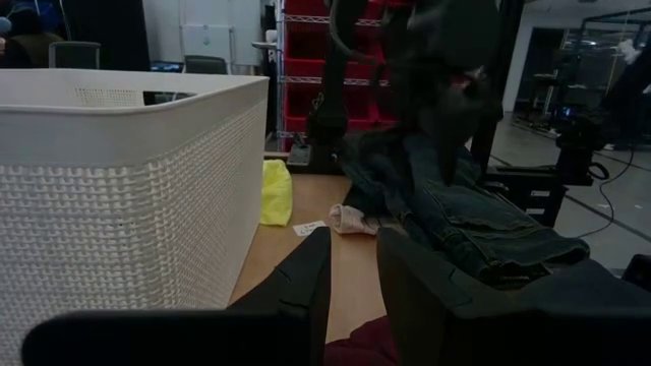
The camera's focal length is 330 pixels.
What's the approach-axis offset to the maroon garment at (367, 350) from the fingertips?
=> About 4.6in
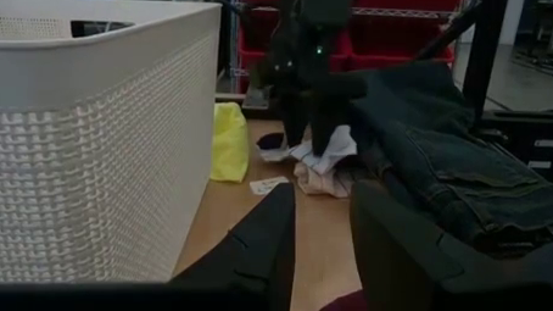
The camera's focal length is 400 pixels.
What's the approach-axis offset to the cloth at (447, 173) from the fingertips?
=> About 11.9in
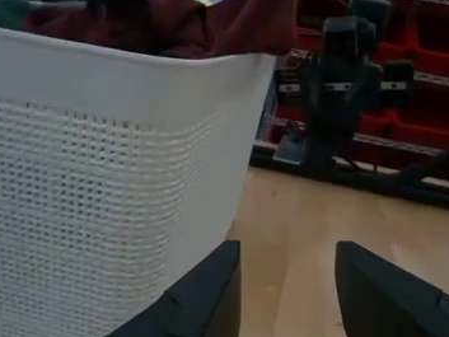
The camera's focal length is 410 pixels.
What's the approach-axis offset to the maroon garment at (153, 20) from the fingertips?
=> About 6.6in
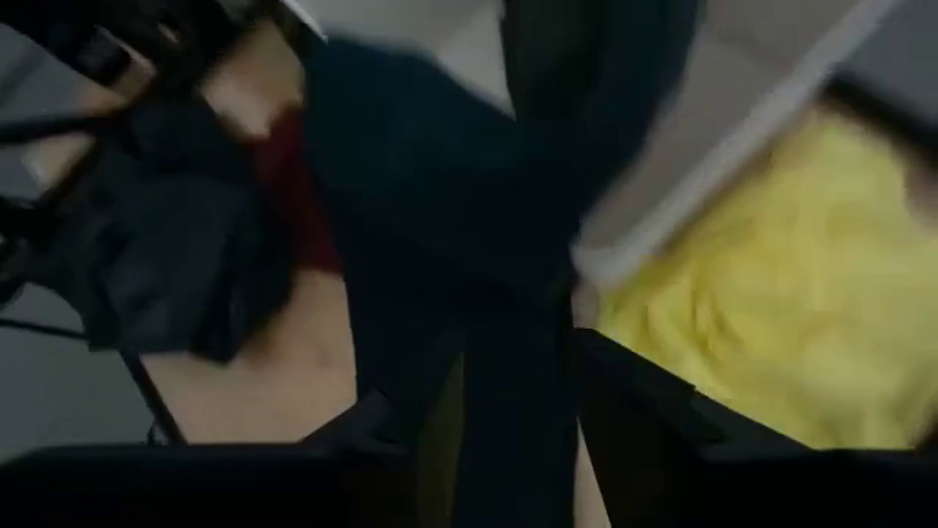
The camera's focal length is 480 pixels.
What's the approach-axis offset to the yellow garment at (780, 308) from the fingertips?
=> About 7.7in
